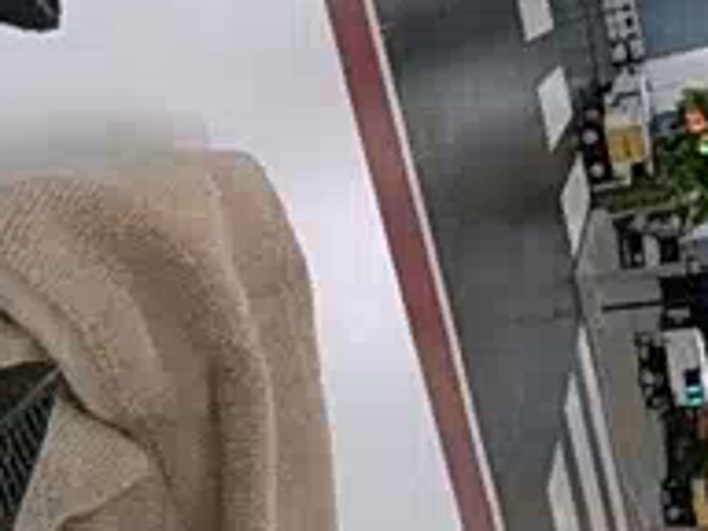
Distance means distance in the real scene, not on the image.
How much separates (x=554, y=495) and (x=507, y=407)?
1.003m

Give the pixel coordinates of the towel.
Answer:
(223, 311)

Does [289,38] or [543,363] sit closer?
[289,38]

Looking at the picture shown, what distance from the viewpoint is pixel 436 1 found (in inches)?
155.90

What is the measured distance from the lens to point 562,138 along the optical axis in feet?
23.553

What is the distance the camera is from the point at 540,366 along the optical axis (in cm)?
485.3

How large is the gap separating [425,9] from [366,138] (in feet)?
4.283

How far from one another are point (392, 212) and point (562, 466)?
2701 millimetres

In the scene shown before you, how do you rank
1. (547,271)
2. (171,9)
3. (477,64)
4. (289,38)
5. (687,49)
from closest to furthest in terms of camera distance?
(171,9) < (289,38) < (477,64) < (547,271) < (687,49)

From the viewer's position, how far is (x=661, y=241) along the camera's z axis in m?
9.156

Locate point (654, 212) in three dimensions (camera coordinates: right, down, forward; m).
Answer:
(3.236, -0.584, 8.556)

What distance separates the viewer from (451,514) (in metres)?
0.579

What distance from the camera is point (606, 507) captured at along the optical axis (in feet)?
19.878

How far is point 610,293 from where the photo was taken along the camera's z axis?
277.72 inches

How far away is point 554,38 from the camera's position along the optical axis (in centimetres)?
772.2

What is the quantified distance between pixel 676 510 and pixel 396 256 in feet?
26.333

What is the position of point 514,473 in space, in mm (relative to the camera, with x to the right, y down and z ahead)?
(774, 999, 3948)

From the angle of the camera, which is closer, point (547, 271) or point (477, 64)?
point (477, 64)
